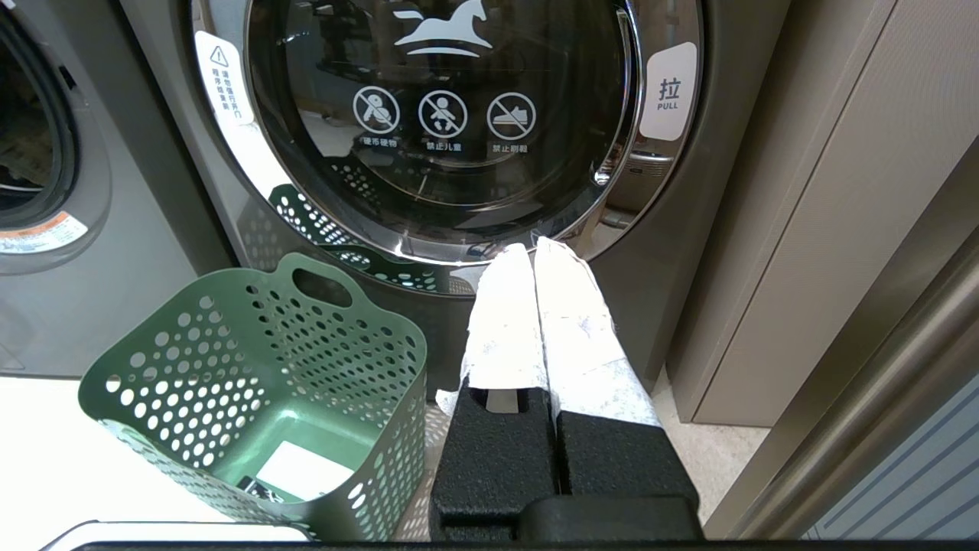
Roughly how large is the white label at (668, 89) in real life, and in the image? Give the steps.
True span ~ 9.2 cm
Edge pixels: (663, 139), (674, 47)
Apparent span = sqrt((674 - 663)**2 + (139 - 47)**2) = 93 px
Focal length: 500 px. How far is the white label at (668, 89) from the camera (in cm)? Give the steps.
Distance = focal length * true span / apparent span = 500 * 9.2 / 93 = 49.5 cm
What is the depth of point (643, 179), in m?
0.573
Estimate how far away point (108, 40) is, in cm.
56.0
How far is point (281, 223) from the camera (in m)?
0.665
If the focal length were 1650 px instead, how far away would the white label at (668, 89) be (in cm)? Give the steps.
Distance = focal length * true span / apparent span = 1650 * 9.2 / 93 = 163.2 cm
